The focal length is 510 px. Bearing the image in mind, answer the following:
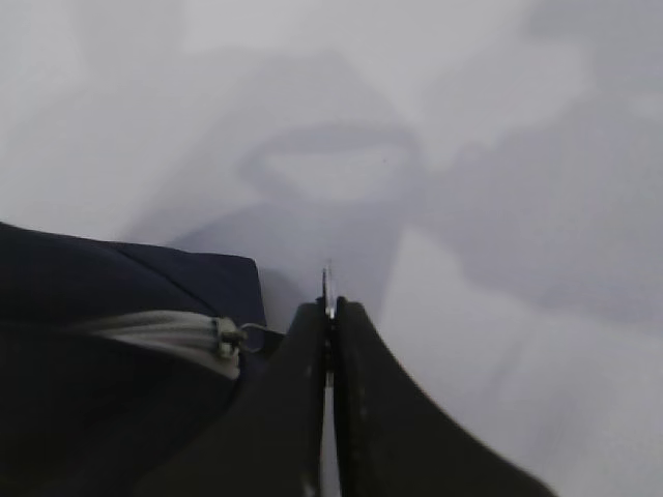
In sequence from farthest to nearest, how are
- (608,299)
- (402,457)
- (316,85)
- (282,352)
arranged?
(316,85), (608,299), (282,352), (402,457)

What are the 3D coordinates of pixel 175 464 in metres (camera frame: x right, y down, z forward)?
(-0.019, 0.028, 0.062)

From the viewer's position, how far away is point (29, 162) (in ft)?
1.10

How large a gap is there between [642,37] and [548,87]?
0.164 feet

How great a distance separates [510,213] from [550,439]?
0.10 meters

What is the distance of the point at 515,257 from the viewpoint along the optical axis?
0.23 m

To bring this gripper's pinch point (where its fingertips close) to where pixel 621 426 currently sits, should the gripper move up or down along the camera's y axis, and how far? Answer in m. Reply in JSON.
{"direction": "down", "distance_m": 0.048}

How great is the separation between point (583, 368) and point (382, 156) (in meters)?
0.14

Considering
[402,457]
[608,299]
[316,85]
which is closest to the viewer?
[402,457]

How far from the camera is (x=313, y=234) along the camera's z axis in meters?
0.26

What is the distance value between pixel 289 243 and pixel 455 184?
0.09m

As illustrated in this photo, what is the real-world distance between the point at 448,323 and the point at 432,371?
0.072 feet

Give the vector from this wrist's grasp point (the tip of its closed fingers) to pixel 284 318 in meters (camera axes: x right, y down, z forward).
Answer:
(-0.023, 0.018, 0.126)

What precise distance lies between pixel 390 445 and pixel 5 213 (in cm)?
33.8

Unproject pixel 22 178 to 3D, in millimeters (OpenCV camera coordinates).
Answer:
(-201, -33, 331)

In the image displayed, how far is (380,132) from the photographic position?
0.894 ft

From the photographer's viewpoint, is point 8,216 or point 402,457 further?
point 8,216

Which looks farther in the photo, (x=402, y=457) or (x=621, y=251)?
(x=621, y=251)

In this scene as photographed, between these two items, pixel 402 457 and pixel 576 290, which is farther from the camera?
pixel 576 290

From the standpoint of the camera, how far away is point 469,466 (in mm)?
60

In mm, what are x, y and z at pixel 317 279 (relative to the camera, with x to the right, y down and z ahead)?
(-8, 24, 251)

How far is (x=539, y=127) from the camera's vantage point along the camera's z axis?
0.25m

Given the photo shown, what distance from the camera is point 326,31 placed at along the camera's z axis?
0.31 m

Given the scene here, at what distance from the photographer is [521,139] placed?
0.25 meters

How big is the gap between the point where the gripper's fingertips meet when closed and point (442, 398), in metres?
0.11

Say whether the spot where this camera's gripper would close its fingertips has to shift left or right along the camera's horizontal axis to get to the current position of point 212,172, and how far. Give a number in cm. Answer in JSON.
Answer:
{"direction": "left", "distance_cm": 6.9}

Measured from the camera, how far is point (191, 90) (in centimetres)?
32.5
